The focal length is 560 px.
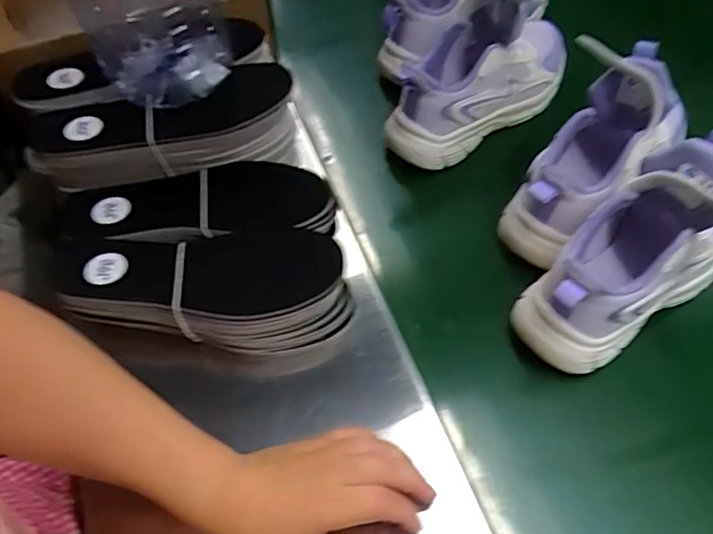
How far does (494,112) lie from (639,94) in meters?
0.135

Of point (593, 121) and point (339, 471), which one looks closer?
point (339, 471)

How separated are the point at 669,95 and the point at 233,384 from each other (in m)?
0.403

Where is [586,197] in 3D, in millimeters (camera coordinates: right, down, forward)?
(177, -53, 428)

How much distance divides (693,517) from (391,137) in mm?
398

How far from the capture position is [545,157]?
1.540 ft

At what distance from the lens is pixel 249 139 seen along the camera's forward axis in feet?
1.512

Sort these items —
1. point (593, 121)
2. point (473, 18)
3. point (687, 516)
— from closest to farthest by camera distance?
point (687, 516) → point (593, 121) → point (473, 18)

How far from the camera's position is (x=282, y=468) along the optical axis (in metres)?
0.334

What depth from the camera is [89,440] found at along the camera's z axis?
298 mm

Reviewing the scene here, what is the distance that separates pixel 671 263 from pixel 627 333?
0.217ft

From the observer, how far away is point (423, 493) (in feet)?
1.153

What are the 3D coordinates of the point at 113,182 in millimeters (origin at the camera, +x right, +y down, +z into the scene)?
(-194, -68, 457)

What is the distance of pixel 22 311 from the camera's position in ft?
0.990

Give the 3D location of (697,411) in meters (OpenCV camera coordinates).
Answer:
(0.250, 0.106, 0.404)

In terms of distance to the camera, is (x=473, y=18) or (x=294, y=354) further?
(x=473, y=18)

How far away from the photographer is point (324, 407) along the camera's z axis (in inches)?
15.95

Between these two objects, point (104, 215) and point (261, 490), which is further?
point (104, 215)

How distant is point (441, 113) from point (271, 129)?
159 millimetres

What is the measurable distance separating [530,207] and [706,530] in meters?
0.271

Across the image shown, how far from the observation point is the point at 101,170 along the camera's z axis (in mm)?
449

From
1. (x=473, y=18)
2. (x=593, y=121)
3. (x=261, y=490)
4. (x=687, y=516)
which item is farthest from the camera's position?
(x=473, y=18)

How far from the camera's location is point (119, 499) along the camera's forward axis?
43.4 centimetres
